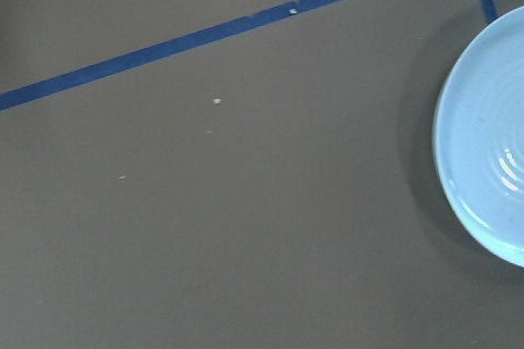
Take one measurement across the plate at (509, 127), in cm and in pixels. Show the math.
Real size ≈ 17.3 cm
Edge pixels: (508, 12), (508, 261)
Size in pixels = 261 − 12 = 249 px
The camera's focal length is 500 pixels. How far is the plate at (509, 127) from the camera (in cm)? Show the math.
Depth = focal length × real size / size in pixels = 500 × 17.3 / 249 = 34.7 cm
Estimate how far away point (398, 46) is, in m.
0.353
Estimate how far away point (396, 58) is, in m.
0.353
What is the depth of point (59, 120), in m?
0.320
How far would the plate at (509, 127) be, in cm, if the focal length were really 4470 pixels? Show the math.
Depth = focal length × real size / size in pixels = 4470 × 17.3 / 249 = 310.6 cm
